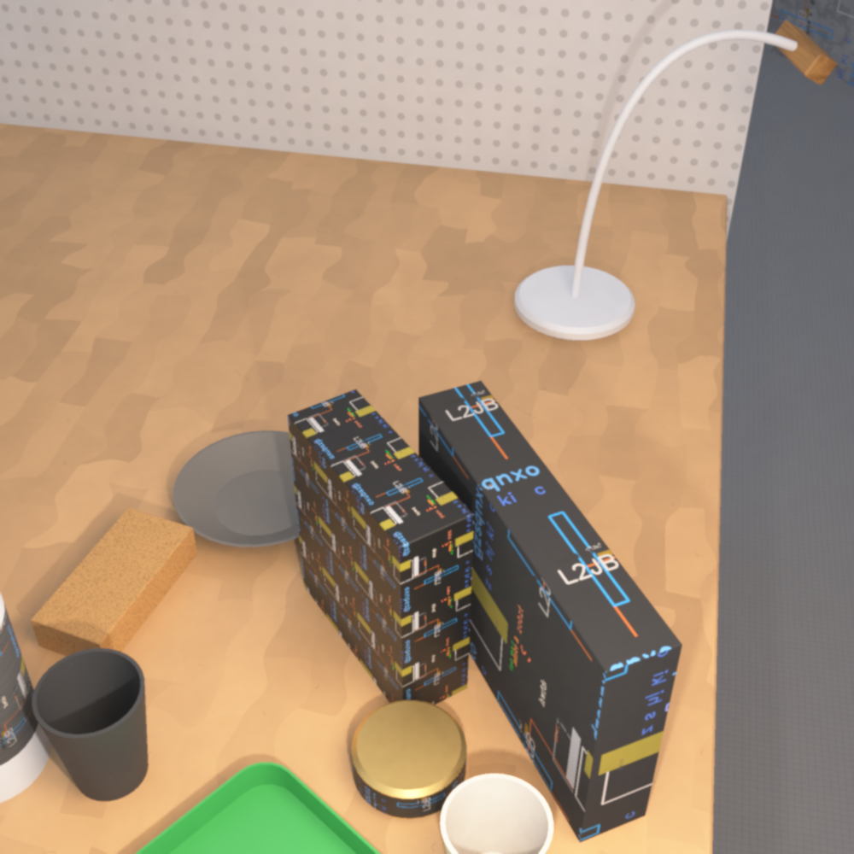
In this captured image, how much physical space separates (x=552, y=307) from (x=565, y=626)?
0.627 m

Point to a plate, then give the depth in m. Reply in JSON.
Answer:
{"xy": [240, 490], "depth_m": 1.124}

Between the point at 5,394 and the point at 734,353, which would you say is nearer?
the point at 5,394

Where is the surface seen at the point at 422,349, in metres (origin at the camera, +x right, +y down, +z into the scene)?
(-0.005, -0.085, 1.302)

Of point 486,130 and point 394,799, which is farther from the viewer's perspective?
point 486,130

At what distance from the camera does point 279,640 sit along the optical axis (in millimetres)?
990

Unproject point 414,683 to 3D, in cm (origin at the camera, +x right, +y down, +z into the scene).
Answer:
(-0.9, 19.6, 90.6)

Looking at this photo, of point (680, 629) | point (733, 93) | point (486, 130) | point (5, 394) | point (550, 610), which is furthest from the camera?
point (486, 130)

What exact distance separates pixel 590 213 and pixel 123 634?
0.659 m

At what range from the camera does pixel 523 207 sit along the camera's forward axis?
1539mm

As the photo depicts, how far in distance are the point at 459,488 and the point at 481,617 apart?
10.7 cm

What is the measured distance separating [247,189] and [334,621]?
2.529 ft

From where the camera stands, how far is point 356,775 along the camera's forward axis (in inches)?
34.02

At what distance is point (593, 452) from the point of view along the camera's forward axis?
46.16 inches

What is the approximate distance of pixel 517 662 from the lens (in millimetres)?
871

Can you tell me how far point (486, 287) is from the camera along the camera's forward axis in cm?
139.7

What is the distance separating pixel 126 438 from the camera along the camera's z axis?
3.896ft

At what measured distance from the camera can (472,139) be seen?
62.55 inches
